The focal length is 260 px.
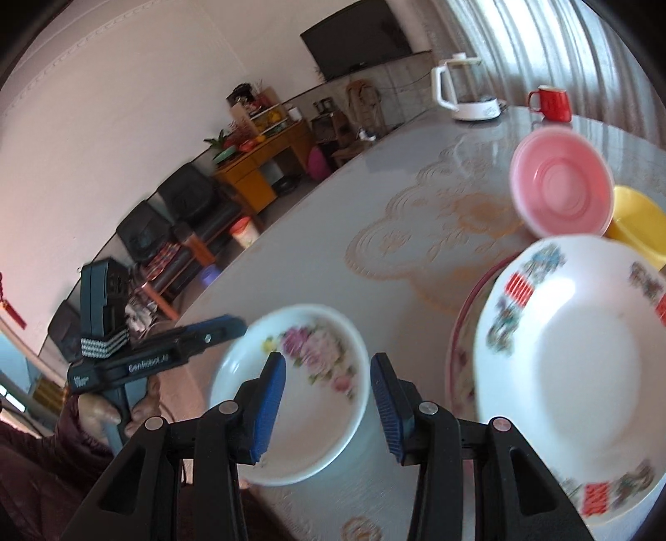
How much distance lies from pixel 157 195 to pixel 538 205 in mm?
2973

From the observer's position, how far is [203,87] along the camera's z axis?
6.523ft

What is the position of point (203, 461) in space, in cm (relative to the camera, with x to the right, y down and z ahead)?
(-3.2, 4.4, 4.9)

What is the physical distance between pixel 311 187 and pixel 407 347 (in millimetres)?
2707

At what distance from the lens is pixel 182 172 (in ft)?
7.123

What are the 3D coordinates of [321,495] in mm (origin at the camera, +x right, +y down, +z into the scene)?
(-5, 146, 138)

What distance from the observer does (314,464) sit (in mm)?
132

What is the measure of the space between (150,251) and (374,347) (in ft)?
8.569

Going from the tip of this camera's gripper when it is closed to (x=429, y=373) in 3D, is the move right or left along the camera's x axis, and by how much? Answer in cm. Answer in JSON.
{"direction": "right", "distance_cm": 7.3}

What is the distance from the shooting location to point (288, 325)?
22.8 cm

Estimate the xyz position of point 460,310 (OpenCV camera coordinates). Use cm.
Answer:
(10.9, 1.7, 18.8)

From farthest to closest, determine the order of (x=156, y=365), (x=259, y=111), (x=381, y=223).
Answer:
(x=259, y=111) → (x=381, y=223) → (x=156, y=365)

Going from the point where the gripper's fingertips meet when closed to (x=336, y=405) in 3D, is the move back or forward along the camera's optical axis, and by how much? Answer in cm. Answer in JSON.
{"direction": "forward", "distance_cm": 4.7}

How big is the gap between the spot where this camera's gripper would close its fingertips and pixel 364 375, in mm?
51

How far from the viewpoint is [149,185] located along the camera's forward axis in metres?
2.080

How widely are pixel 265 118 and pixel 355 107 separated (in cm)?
127.4

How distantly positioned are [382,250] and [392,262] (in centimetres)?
2.5

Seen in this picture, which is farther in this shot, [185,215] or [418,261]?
[185,215]

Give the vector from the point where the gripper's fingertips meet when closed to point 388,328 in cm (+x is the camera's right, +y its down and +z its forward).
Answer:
(5.1, -0.4, 8.2)

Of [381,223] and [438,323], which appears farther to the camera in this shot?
[381,223]

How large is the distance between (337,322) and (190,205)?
8.631ft

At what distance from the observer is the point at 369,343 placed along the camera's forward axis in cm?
20.9

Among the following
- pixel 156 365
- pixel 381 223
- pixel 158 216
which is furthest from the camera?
pixel 158 216

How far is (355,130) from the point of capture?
2.171m

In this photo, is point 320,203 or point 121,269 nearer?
point 121,269

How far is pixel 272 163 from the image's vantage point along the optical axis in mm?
2844

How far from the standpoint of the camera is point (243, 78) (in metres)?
2.205
